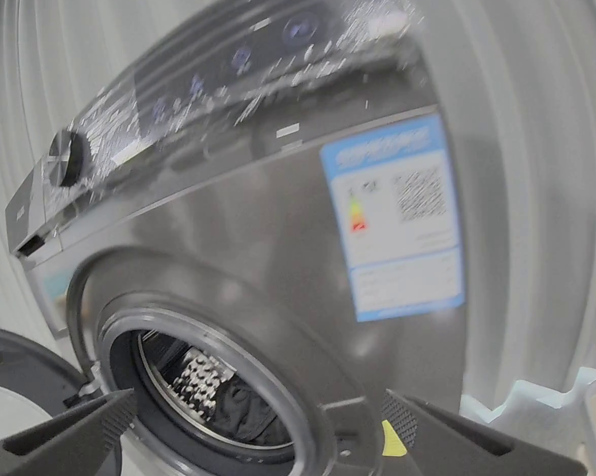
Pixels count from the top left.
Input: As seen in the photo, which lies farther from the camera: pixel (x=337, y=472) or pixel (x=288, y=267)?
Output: pixel (x=337, y=472)
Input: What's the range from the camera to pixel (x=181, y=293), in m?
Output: 0.213
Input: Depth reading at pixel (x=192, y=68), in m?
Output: 0.148
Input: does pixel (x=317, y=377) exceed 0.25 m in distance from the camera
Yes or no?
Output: No.
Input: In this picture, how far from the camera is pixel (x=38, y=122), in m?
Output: 0.706
